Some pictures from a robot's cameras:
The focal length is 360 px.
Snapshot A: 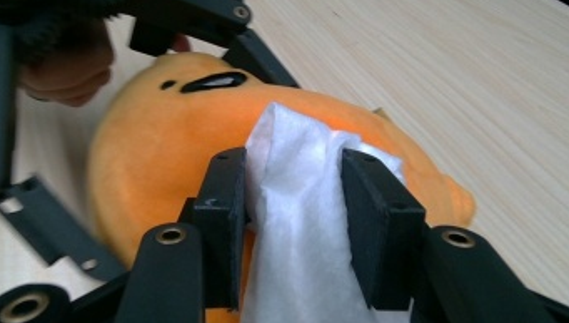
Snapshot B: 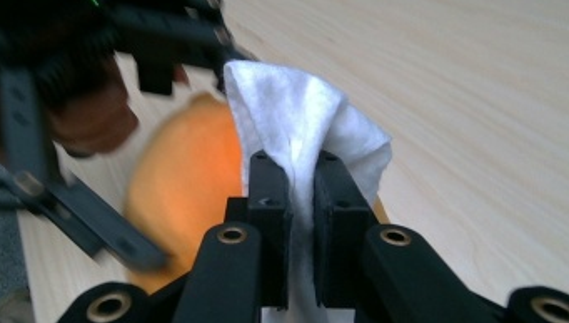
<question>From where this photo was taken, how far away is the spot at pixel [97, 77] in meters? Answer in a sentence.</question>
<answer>The range from the camera to the spot at pixel [97, 77] is 0.173m.</answer>
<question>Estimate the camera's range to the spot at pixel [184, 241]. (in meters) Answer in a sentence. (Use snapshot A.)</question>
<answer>The camera is separated from the spot at pixel [184, 241] by 0.063m.</answer>
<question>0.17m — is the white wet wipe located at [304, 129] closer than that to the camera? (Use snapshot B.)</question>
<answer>Yes</answer>
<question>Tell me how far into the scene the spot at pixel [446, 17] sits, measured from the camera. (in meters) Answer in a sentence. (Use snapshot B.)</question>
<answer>Seen from the camera, the spot at pixel [446, 17] lies at a depth of 0.409m.</answer>
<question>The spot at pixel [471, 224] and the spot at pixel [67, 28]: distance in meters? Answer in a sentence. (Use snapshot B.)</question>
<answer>As the crow flies, the spot at pixel [471, 224] to the spot at pixel [67, 28] is 0.247m.</answer>
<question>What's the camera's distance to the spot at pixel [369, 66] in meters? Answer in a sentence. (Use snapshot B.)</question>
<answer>Relative to the camera, the spot at pixel [369, 66] sits at a depth of 0.363m.</answer>
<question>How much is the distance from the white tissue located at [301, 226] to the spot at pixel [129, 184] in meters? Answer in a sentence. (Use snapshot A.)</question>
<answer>The 3D distance between the white tissue located at [301, 226] and the spot at pixel [129, 184] comes to 0.058m.</answer>
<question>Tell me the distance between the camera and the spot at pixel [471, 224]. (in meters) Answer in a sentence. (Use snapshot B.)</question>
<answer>Seen from the camera, the spot at pixel [471, 224] lies at a depth of 0.240m.</answer>
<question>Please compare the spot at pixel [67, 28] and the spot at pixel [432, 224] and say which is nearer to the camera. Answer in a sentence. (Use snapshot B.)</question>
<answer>Of the spot at pixel [432, 224] and the spot at pixel [67, 28], the one nearer the lens is the spot at pixel [67, 28].</answer>
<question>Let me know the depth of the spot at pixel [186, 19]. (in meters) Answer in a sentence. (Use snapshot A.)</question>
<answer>The distance from the camera to the spot at pixel [186, 19] is 0.135m.</answer>
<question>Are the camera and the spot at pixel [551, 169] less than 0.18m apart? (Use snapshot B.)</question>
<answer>No</answer>
